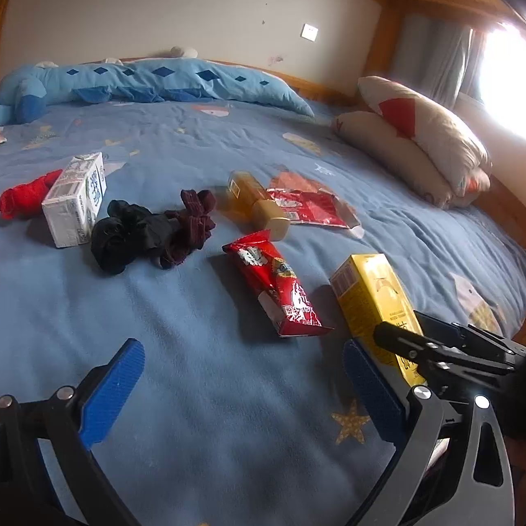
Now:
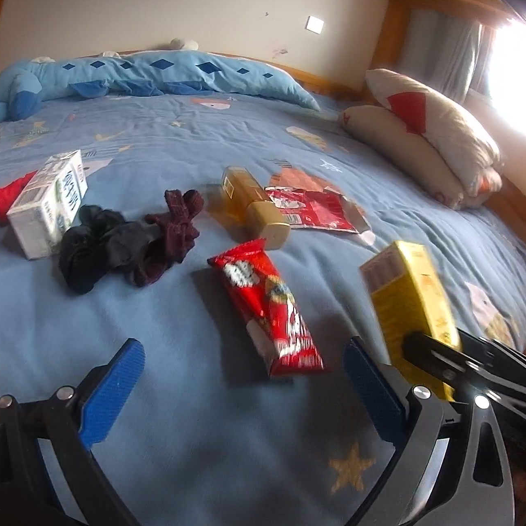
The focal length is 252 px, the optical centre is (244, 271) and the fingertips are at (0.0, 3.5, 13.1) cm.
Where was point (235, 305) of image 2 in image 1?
[248, 281]
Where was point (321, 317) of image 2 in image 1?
[318, 293]
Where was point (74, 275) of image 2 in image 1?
[107, 259]
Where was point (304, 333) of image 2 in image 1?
[306, 302]
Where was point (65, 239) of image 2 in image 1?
[96, 229]
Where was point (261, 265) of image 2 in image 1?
[267, 250]
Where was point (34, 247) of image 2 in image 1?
[63, 237]
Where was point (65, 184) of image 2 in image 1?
[92, 182]
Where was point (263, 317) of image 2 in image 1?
[272, 289]
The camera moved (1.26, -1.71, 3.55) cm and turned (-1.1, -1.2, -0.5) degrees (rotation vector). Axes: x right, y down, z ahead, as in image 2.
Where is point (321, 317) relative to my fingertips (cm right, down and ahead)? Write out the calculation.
Same point in image 1: (318, 293)
Lens distortion: too large to triangulate
Depth by eye ≈ 17.8 cm
Right of the camera ≈ 5.7 cm
Down from the camera ≈ 3.5 cm
Offset = (right, down, depth) − fingertips = (5.7, 3.5, 17.8) − (0.0, 3.5, 13.1) = (5.7, 0.0, 4.7) cm
Would closing now pinch that exact spot? no
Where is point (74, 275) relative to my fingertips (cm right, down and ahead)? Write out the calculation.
Same point in image 1: (107, 259)
Lens distortion: too large to triangulate
Depth by eye ≈ 14.3 cm
Right of the camera ≈ -11.6 cm
Down from the camera ≈ 0.3 cm
Offset = (right, down, depth) − fingertips = (-11.6, 0.3, 14.3) − (0.0, 3.5, 13.1) = (-11.6, -3.2, 1.2) cm
Would closing now pinch that exact spot? no
